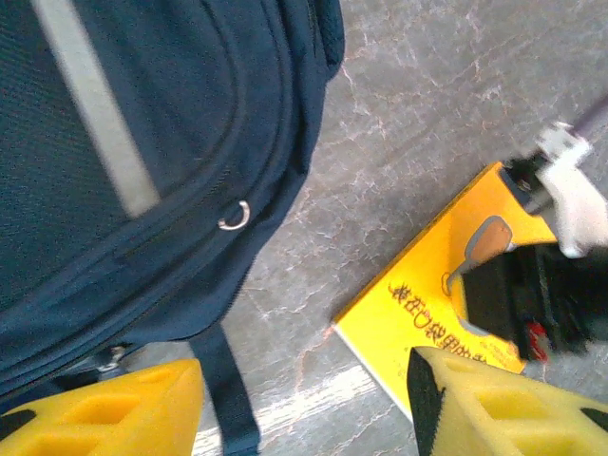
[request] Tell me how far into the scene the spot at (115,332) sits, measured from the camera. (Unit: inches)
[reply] 5.7
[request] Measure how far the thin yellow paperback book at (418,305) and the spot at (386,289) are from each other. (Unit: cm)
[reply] 3.1
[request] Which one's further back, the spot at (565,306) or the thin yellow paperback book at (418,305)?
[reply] thin yellow paperback book at (418,305)
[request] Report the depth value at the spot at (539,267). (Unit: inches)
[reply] 7.9
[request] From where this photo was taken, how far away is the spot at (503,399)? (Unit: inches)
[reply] 2.8
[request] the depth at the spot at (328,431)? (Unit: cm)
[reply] 28.4
